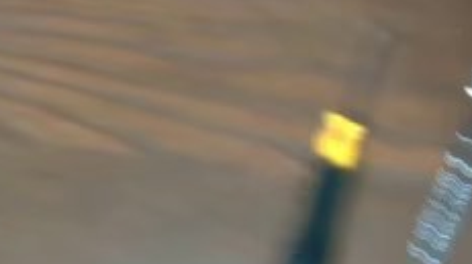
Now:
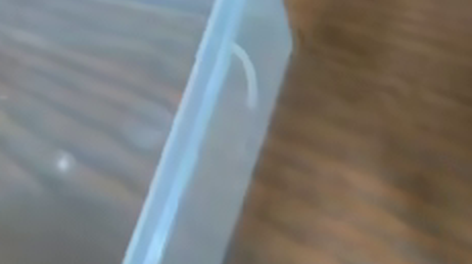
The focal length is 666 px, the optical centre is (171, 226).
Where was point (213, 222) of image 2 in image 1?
out of view
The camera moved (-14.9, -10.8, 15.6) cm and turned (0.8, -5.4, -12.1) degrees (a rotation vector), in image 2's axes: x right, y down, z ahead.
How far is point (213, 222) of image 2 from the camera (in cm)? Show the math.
In image 1: out of view, so can't triangulate
Depth by eye ≈ 24.8 cm
